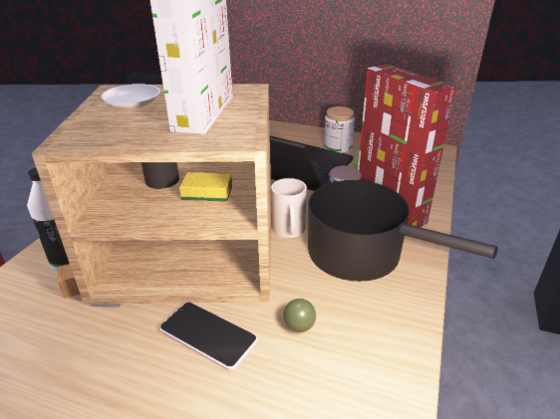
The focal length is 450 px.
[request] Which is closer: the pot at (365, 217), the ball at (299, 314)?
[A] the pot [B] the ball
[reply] [B]
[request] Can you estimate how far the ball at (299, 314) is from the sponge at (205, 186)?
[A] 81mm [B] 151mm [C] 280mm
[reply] [C]
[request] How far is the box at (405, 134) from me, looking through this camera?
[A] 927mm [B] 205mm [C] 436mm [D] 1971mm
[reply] [A]
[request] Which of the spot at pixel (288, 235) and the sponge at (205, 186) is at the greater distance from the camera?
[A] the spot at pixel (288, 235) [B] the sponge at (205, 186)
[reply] [A]
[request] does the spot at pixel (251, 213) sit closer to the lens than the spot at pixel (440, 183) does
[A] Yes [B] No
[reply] [A]
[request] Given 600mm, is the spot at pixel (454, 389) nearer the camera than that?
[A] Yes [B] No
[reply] [B]
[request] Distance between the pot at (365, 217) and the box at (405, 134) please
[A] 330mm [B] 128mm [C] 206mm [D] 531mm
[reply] [C]
